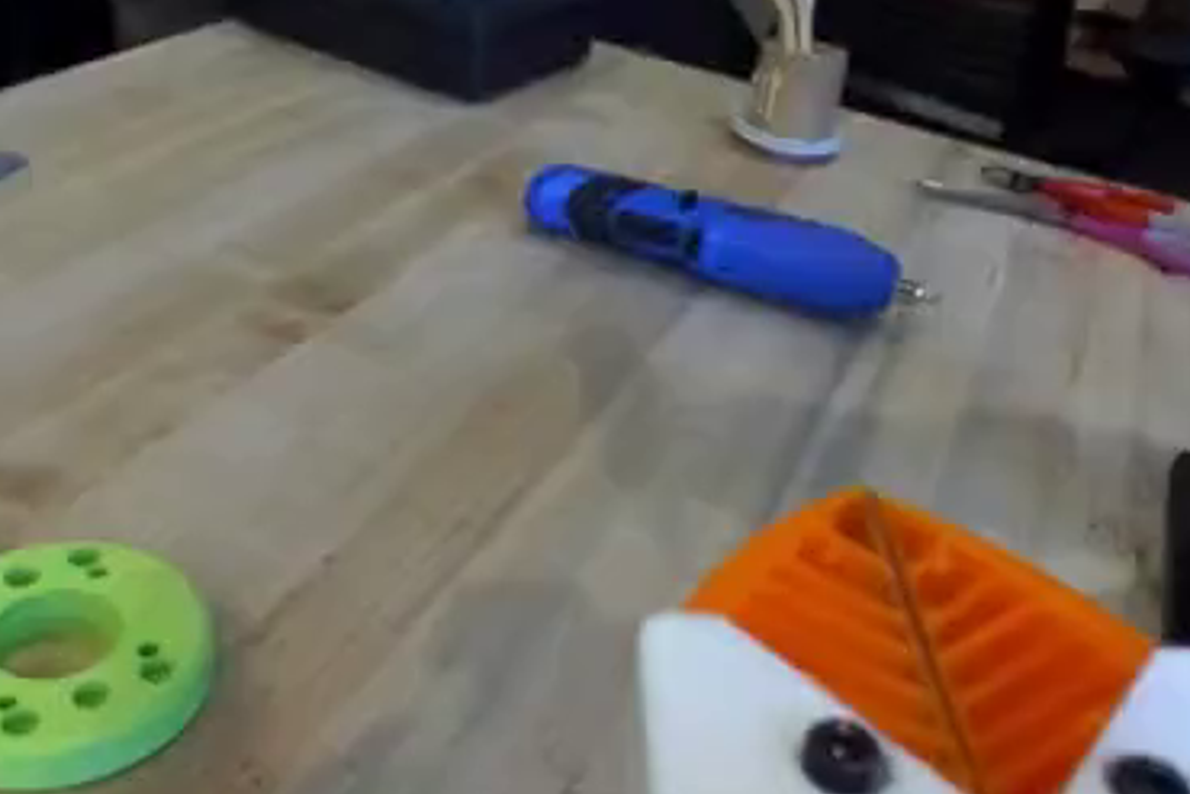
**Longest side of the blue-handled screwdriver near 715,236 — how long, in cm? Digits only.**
20.9

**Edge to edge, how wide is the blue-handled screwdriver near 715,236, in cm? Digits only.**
4.4

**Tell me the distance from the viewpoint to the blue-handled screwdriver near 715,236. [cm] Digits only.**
61.2

